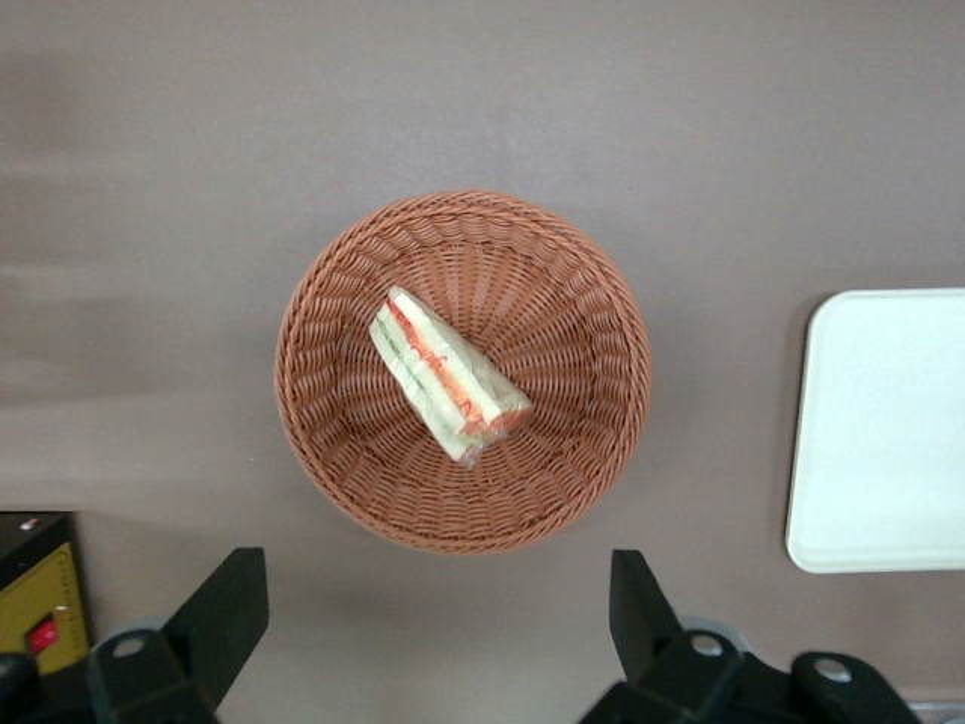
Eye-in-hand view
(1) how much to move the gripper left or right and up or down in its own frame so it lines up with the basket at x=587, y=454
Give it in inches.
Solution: Move the gripper 3.9 inches to the right and 2.9 inches down.
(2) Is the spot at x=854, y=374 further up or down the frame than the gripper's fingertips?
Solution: In the frame, the spot at x=854, y=374 appears further up.
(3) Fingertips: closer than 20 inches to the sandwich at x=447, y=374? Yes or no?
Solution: yes
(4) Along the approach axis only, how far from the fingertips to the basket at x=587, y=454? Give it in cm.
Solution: That'd be 32.1 centimeters.
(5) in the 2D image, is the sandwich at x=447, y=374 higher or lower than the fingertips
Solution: In the 2D image, the sandwich at x=447, y=374 appears higher than the fingertips.
